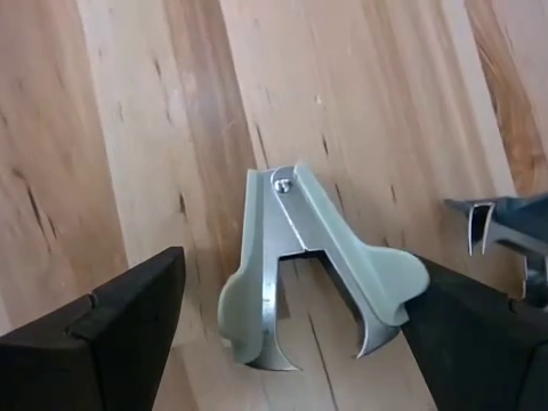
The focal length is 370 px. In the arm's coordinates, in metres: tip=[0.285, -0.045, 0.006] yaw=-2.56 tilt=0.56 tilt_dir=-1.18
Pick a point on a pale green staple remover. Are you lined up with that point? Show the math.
Pale green staple remover: pixel (341, 242)
Going straight down, the gripper lands at: (284, 273)
Error right in the image: about 0.011 m
Error up in the image: about 0.007 m
Image right, in the arm's axes = (cos(yaw), sin(yaw)) = (cos(-2.56), sin(-2.56)) = (-0.836, -0.549)
Image up, in the arm's axes = (-sin(yaw), cos(yaw)) = (0.549, -0.836)
Move = error right * image right + error up * image up = 0.011 * (-0.836, -0.549) + 0.007 * (0.549, -0.836) = (-0.005, -0.012) m
New position = tip + move = (0.285, -0.045) + (-0.005, -0.012) = (0.280, -0.057) m
Distance to move = sqrt((-0.005)^2 + (-0.012)^2) = 0.013 m
Lined up (within 0.02 m)? 0.013 < 0.02, so yes
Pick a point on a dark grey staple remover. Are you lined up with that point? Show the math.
Dark grey staple remover: pixel (532, 247)
Going straight down, the gripper lands at: (284, 273)
Error right in the image: about 0.069 m
Error up in the image: about 0.007 m
Image right, in the arm's axes = (cos(yaw), sin(yaw)) = (cos(-2.56), sin(-2.56)) = (-0.836, -0.549)
Image up, in the arm's axes = (-sin(yaw), cos(yaw)) = (0.549, -0.836)
Move = error right * image right + error up * image up = 0.069 * (-0.836, -0.549) + 0.007 * (0.549, -0.836) = (-0.054, -0.044) m
New position = tip + move = (0.285, -0.045) + (-0.054, -0.044) = (0.231, -0.089) m
Distance to move = sqrt((-0.054)^2 + (-0.044)^2) = 0.070 m
Lined up (within 0.02 m)? 0.070 >= 0.02, so no
